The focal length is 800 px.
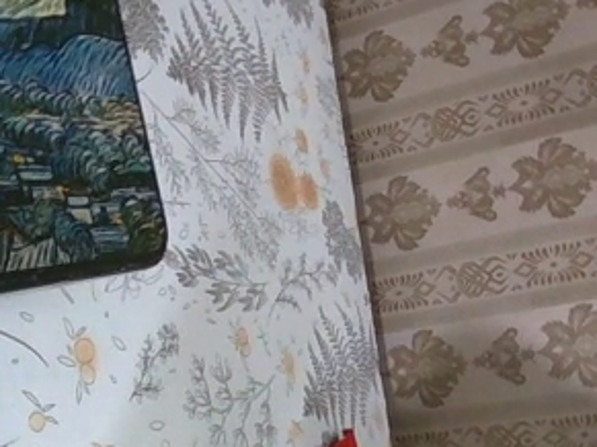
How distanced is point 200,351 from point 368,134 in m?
0.384

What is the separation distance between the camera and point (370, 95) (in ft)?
2.496

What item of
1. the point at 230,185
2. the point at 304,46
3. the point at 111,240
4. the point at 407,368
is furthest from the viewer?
the point at 407,368

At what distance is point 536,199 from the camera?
26.79 inches

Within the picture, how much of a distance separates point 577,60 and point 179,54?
0.368 meters

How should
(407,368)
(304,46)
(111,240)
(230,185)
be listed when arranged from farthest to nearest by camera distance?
(407,368), (304,46), (230,185), (111,240)

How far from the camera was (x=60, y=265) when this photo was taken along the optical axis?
218 millimetres

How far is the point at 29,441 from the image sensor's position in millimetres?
303

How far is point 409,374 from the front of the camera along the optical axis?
708 millimetres

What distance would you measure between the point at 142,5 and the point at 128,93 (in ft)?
0.667

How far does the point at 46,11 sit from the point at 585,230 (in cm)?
52.9

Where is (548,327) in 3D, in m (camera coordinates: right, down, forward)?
(0.207, 0.086, 0.662)

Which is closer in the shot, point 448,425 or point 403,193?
point 448,425

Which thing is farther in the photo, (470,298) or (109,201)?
(470,298)

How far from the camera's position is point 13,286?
20.1cm

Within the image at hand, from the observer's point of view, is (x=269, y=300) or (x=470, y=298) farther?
(x=470, y=298)

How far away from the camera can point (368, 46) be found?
2.521 ft

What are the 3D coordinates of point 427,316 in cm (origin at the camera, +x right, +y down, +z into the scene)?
(11.4, 8.3, 70.8)

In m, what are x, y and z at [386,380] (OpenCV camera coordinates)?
(0.079, 0.142, 0.716)

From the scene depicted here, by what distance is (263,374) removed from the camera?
48.3cm

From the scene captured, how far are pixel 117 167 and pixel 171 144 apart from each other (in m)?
0.196

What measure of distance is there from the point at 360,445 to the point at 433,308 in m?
0.165

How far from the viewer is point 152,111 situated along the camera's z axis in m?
0.434
